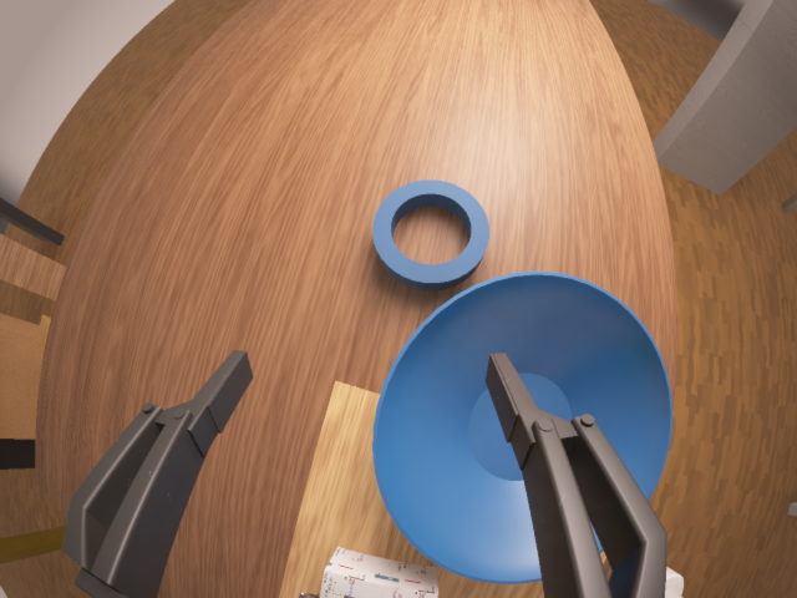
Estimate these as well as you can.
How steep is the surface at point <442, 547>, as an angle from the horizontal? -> Around 51 degrees
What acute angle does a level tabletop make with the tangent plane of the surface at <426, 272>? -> Around 0 degrees
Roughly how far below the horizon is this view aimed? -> Around 74 degrees
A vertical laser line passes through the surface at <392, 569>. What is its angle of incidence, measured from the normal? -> Around 90 degrees
